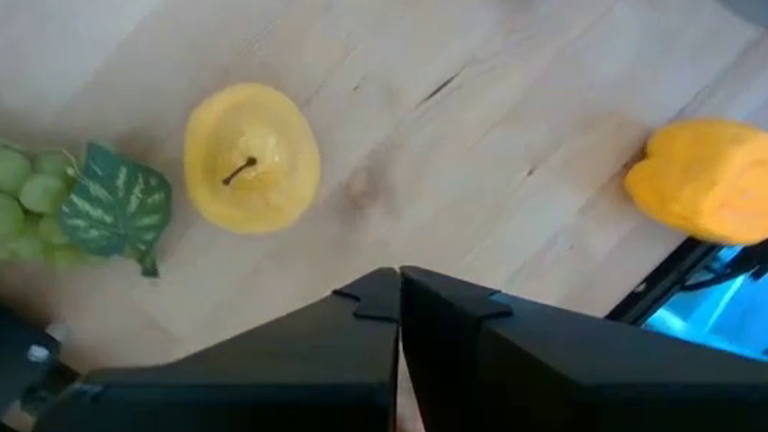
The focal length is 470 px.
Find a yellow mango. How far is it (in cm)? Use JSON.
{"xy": [714, 183], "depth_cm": 27.4}
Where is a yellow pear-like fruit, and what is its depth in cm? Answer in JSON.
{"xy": [250, 143], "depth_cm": 20.7}
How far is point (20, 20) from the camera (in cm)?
23.4
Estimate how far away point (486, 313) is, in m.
0.067
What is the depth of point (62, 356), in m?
0.285
